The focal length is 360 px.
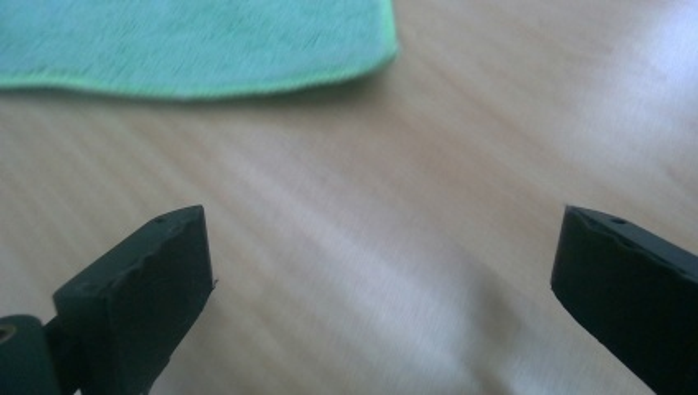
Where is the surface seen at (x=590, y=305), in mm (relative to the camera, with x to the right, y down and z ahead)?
(52, 23, 76)

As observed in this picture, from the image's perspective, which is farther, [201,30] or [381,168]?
[201,30]

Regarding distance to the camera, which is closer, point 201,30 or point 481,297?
point 481,297

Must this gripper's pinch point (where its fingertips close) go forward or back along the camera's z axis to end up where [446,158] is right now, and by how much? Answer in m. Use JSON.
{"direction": "forward", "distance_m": 0.026}

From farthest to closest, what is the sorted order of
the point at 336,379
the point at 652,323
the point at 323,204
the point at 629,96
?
the point at 629,96
the point at 323,204
the point at 336,379
the point at 652,323

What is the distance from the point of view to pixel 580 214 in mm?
78

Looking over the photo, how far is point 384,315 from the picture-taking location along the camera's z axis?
11.1cm

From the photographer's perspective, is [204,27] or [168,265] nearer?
[168,265]

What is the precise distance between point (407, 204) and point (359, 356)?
0.175 feet

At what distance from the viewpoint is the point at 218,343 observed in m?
0.106

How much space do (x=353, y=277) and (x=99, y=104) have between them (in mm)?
126

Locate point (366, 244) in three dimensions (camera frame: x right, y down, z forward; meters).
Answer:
(0.006, 0.016, 0.122)

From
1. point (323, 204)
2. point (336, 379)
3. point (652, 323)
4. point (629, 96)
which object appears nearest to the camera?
point (652, 323)

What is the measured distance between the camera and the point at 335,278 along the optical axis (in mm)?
116

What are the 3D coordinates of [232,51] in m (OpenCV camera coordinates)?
(-0.052, -0.067, 0.162)

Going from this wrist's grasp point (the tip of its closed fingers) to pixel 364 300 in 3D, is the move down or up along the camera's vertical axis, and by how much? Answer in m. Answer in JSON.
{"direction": "down", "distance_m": 0.024}

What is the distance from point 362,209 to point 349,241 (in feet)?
0.042

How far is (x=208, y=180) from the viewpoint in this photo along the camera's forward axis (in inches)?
5.17

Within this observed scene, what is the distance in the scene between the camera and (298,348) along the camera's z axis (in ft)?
0.349

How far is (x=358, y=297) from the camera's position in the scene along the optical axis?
0.372 feet

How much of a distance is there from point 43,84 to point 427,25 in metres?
0.172

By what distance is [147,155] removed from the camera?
0.445 ft

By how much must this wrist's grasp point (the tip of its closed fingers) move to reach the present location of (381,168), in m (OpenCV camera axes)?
(0.004, -0.019, 0.023)

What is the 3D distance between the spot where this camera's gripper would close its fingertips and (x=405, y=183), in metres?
0.028

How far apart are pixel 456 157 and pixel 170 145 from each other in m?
0.111

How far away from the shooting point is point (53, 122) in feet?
0.465

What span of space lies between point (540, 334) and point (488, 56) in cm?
12.2
